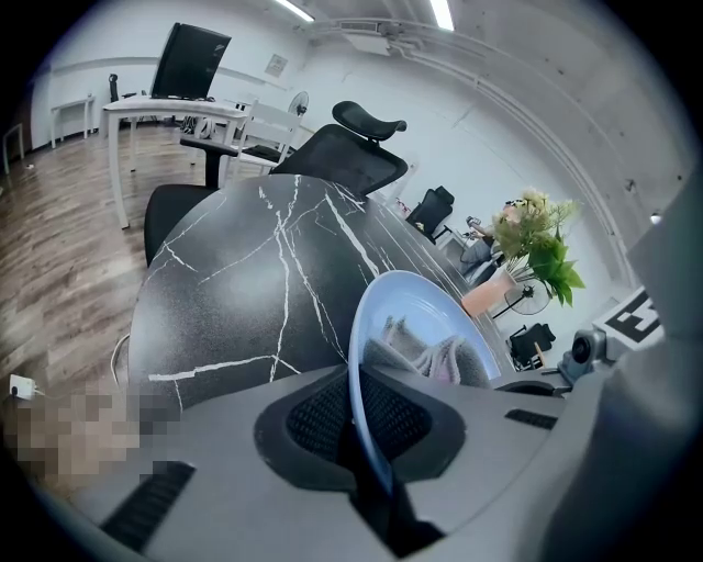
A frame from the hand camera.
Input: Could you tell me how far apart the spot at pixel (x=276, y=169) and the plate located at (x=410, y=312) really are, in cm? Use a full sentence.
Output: The spot at pixel (x=276, y=169) and the plate located at (x=410, y=312) sit about 86.0 centimetres from each other.
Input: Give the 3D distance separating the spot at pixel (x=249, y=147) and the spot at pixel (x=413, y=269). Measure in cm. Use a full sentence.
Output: The actual distance between the spot at pixel (x=249, y=147) and the spot at pixel (x=413, y=269) is close to 164.3 centimetres.
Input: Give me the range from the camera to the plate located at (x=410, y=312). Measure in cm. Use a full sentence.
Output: In camera coordinates, the plate located at (x=410, y=312) has a depth of 18.6 centimetres.
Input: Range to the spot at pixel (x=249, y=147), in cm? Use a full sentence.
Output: From where the picture was taken, the spot at pixel (x=249, y=147) is about 103.6 centimetres away.
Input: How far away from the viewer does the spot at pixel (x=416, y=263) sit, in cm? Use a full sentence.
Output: The range from the camera to the spot at pixel (x=416, y=263) is 34.8 centimetres.
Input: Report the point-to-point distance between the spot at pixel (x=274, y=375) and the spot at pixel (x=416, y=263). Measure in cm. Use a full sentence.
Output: The direct distance between the spot at pixel (x=274, y=375) and the spot at pixel (x=416, y=263) works out to 33.8 centimetres.
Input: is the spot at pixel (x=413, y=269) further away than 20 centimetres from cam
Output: yes
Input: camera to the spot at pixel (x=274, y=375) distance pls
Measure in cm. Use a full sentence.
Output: The range from the camera to the spot at pixel (x=274, y=375) is 8.6 centimetres.
